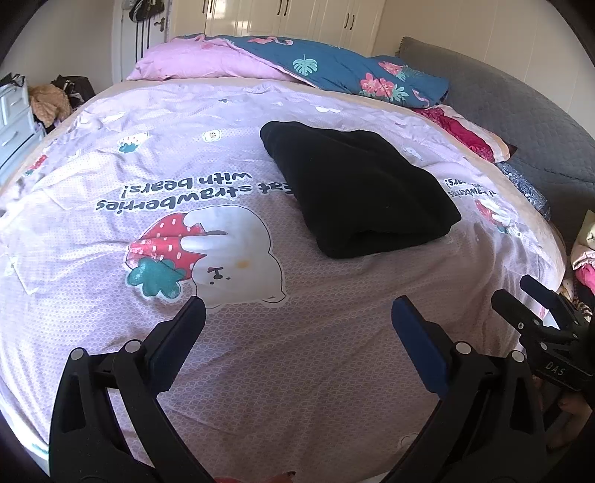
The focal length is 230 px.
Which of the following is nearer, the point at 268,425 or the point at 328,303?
the point at 268,425

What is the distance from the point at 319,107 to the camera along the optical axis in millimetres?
564

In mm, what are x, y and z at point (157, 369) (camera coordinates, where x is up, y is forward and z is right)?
(-45, 58, -47)

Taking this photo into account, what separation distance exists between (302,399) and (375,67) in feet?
4.22

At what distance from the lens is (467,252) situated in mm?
252

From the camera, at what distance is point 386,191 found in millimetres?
222

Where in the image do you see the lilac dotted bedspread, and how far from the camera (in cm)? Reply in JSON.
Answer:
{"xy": [298, 353], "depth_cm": 14.9}

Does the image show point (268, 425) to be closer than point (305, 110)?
Yes

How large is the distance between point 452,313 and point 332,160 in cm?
21.1

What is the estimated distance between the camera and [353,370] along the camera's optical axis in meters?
0.15

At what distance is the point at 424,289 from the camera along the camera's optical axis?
19.7 cm

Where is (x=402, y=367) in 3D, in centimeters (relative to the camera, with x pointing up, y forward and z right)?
(-10.5, 14.8, 8.4)

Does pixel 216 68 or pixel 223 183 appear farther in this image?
pixel 216 68

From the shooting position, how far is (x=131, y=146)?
0.971 feet

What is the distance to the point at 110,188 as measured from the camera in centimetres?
22.9

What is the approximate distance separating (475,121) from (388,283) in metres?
1.53

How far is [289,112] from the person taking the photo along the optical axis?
507 millimetres

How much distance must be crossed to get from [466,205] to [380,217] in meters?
0.32
